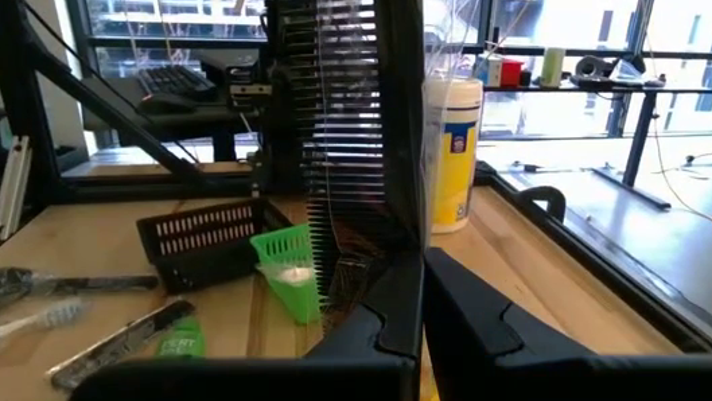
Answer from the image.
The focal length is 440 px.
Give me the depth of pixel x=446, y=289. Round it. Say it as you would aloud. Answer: Three inches.
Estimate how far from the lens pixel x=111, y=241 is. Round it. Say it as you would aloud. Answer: Twenty-three inches.
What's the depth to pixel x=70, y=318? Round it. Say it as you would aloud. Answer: Eighteen inches.
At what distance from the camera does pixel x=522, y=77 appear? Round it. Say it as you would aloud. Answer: Eighty-nine inches.
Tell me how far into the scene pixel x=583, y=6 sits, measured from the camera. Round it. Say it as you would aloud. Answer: One hundred thirty-seven inches.
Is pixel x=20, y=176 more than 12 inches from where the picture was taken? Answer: Yes.
